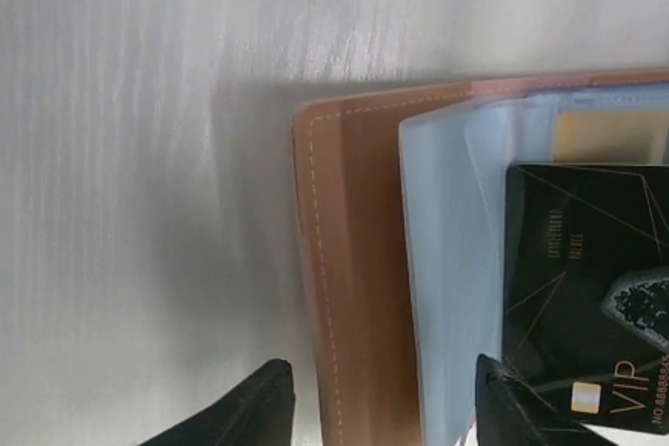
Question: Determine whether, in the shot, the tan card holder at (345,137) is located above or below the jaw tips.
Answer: Above

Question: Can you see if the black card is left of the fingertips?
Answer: No

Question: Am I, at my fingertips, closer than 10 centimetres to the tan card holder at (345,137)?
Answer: Yes

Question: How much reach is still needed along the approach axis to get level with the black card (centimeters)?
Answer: 4.4 centimetres

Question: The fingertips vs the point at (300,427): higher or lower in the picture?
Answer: Higher

